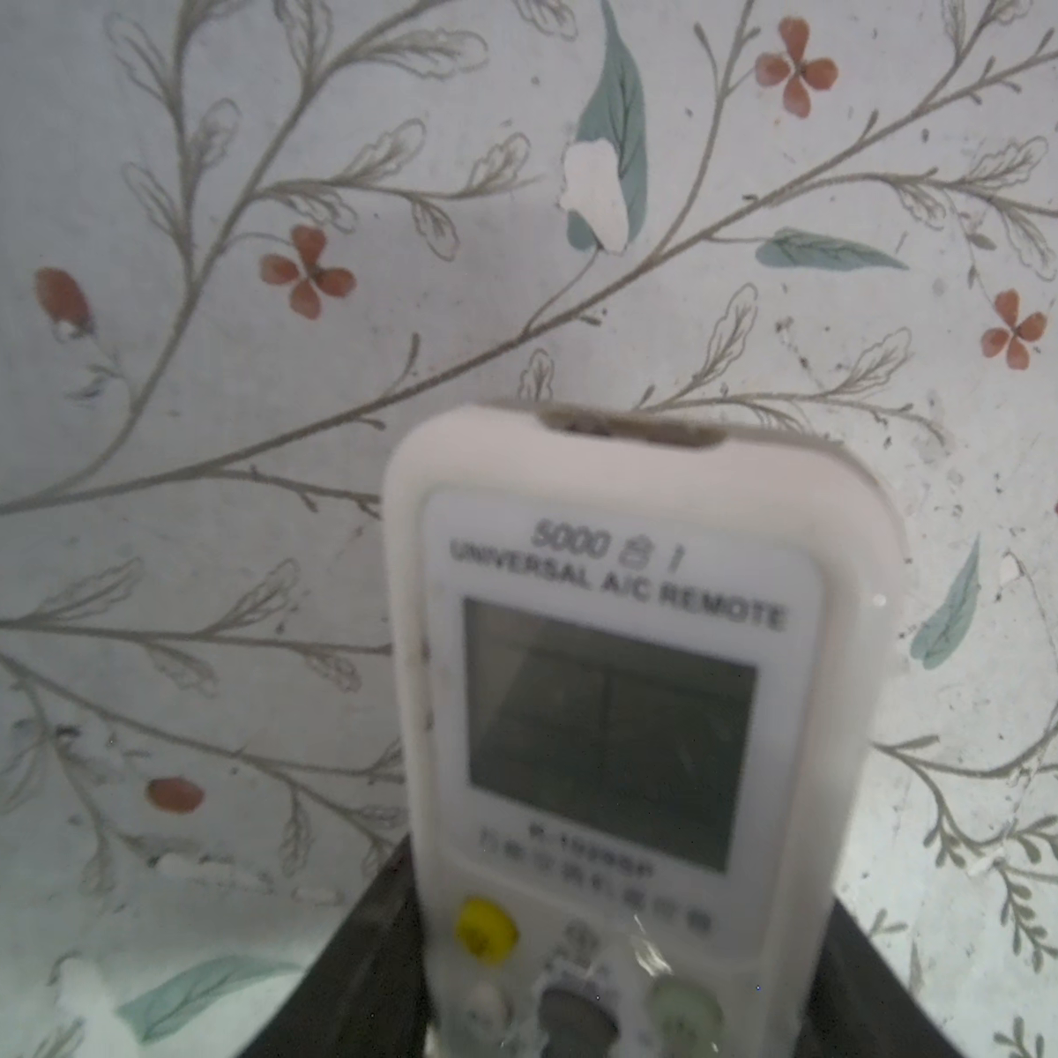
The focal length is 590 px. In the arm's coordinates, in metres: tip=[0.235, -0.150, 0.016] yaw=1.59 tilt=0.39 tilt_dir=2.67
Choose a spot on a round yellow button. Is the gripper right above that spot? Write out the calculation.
Round yellow button: pixel (484, 927)
Spot straight below the gripper: (574, 805)
Gap right in the image: about -0.017 m
Gap up in the image: about 0.013 m (as if seen from straight overhead; perspective puts the point's pixel below the landing spot)
Image right, in the arm's axes = (cos(yaw), sin(yaw)) = (cos(1.59), sin(1.59)) = (-0.019, 1.000)
Image up, in the arm's axes = (-sin(yaw), cos(yaw)) = (-1.000, -0.019)
Move = gap right * image right + gap up * image up = -0.017 * (-0.019, 1.000) + 0.013 * (-1.000, -0.019) = (-0.013, -0.017) m
Target = tip + move = (0.235, -0.150) + (-0.013, -0.017) = (0.222, -0.167) m
Distance to move = sqrt((-0.013)^2 + (-0.017)^2) = 0.021 m
Lined up (within 0.02 m)? 0.021 >= 0.02, so no
